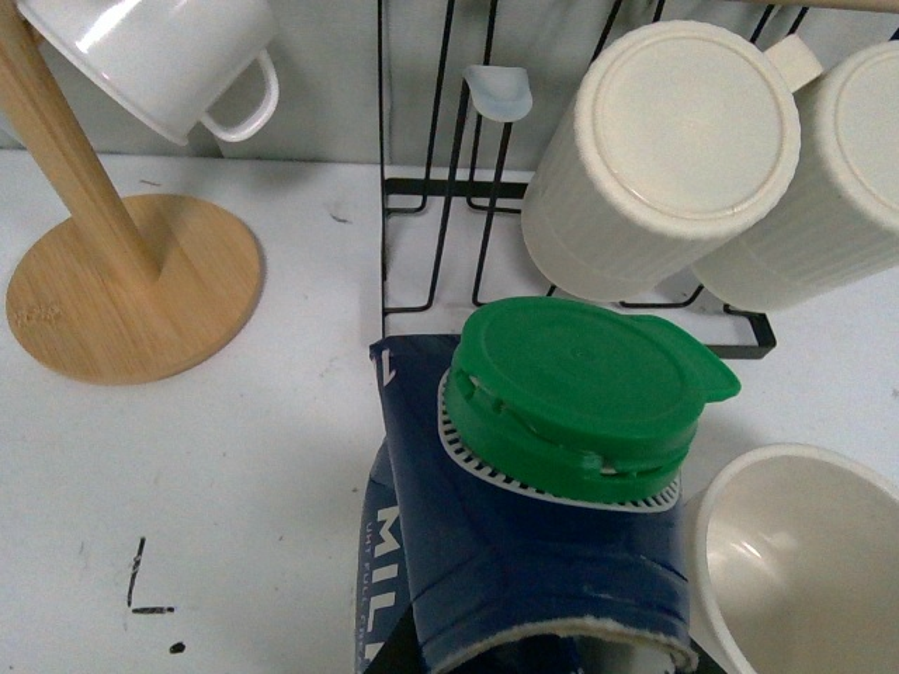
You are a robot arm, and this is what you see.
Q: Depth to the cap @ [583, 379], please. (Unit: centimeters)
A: Estimated at 7.2 cm.
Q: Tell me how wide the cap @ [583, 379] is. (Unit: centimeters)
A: Probably around 3.2 cm.
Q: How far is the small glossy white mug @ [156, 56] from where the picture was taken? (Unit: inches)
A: About 7.8 in.
